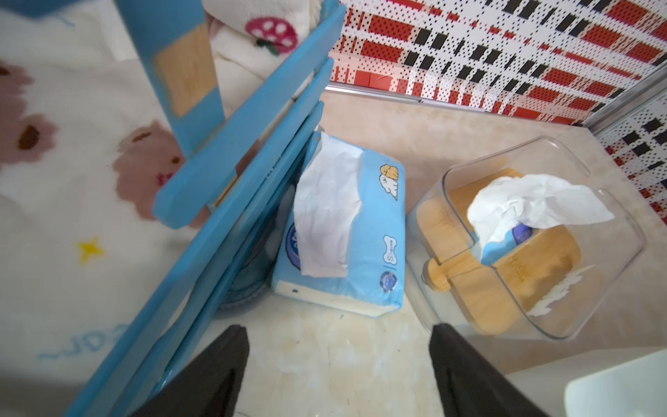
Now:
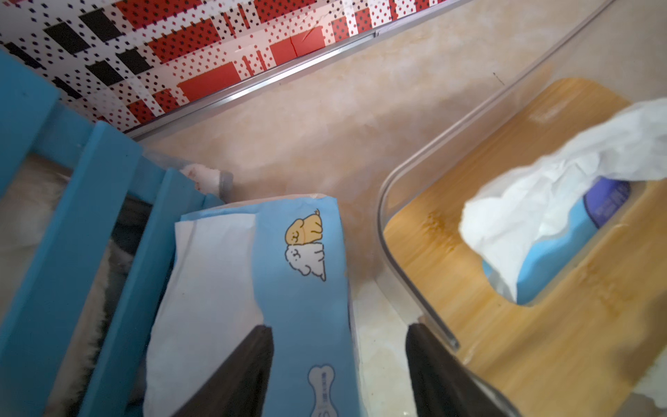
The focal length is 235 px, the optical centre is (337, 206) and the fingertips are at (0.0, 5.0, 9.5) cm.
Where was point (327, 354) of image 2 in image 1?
[393, 233]
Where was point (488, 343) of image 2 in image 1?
[465, 278]
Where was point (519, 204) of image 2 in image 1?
[491, 212]
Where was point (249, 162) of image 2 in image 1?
[330, 130]
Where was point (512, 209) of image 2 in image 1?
[489, 212]
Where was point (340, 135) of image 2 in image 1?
[393, 144]
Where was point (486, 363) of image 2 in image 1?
[463, 286]
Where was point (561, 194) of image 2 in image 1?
[505, 220]
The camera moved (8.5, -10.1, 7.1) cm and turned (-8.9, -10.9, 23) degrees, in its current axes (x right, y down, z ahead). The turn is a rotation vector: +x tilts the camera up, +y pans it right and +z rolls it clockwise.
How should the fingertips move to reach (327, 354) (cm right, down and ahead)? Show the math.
Match in image 1: (393, 233)
Lens distortion: small
With the camera's turn undone = (393, 233) rotated by (8.9, 10.9, -23) degrees = (441, 163)
Shift in y = 163 - 354 = -191 px
Pixels from centre = 163 - 206 = -43 px
Depth = (focal length * move down - pixels from centre * move ahead) / shift = (235 * (-10.1) - (-43) * 7.1) / (-191) = (-2373.5 - (-305.3)) / (-191) = -2068.2 / (-191) = 10.8 cm
Right of the camera: about -0.5 cm
Down from the camera: about 6.4 cm
Offset = (right, down, depth) - fingertips = (-0.5, 6.4, 10.8) - (0.0, 5.0, 9.5) = (-0.5, 1.4, 1.3) cm
If I closed now, would that point be between the fingertips? no
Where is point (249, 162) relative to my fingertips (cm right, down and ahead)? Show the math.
Match in image 1: (330, 130)
Lens distortion: small
With the camera's turn undone = (330, 130) rotated by (8.9, 10.9, -23) degrees = (336, 89)
Shift in x = 336 - 249 = 87 px
Pixels from centre = 336 - 337 = -1 px
Depth = (focal length * move right - pixels from centre * move ahead) / shift = (235 * 8.5 - (-1) * 7.1) / 87 = (1997.5 - (-7.1)) / 87 = 2004.6 / 87 = 23.0 cm
Right of the camera: about -8.6 cm
Down from the camera: about -4.1 cm
Offset = (right, down, depth) - fingertips = (-8.6, -4.1, 23.0) - (0.0, 5.0, 9.5) = (-8.6, -9.1, 13.5) cm
If I closed now, would that point be between the fingertips? no
